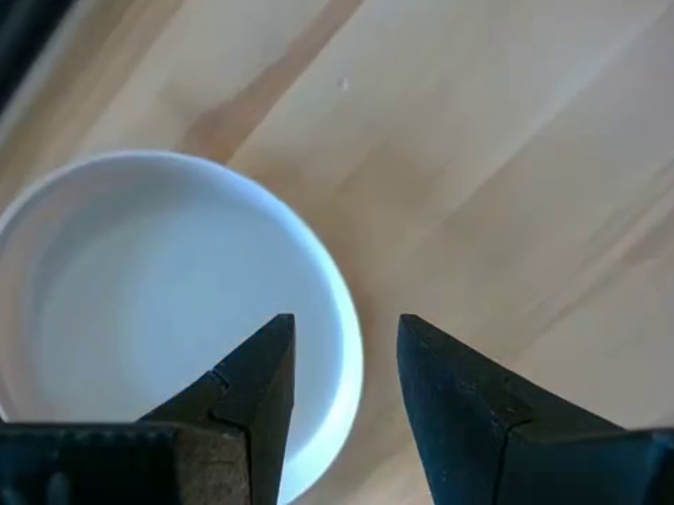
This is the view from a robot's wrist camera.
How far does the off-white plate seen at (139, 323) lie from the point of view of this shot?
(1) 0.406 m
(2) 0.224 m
2
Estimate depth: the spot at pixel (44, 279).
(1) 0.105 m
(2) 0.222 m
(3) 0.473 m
2
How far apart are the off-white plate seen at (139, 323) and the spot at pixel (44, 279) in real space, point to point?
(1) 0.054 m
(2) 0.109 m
1
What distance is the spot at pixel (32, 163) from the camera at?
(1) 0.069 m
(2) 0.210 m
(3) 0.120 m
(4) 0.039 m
2
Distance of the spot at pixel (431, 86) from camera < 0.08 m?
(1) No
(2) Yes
1
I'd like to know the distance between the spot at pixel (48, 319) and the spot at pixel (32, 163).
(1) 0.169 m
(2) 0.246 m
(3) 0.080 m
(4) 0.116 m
3
